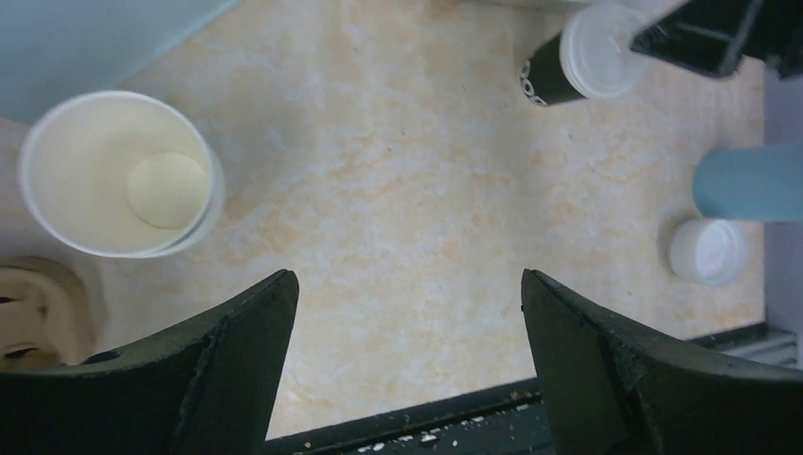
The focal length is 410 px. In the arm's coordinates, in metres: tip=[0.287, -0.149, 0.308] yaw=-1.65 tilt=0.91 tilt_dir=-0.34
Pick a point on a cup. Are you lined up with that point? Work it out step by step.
Cup: at (124, 187)
Going straight down, the gripper lands at: (320, 245)
Gap right in the picture: about -0.153 m
Gap up in the picture: about 0.048 m
Picture right, in the arm's axes = (cos(yaw), sin(yaw)) = (cos(-1.65), sin(-1.65)) = (-0.079, -0.997)
Picture up, in the arm's axes = (-sin(yaw), cos(yaw)) = (0.997, -0.079)
Move = gap right * picture right + gap up * picture up = -0.153 * (-0.079, -0.997) + 0.048 * (0.997, -0.079) = (0.060, 0.149) m
New position = tip + move = (0.287, -0.149) + (0.060, 0.149) = (0.347, 0.000) m
Distance to move = sqrt(0.060^2 + 0.149^2) = 0.161 m
Lined up (within 0.02 m)? 0.161 >= 0.02, so no
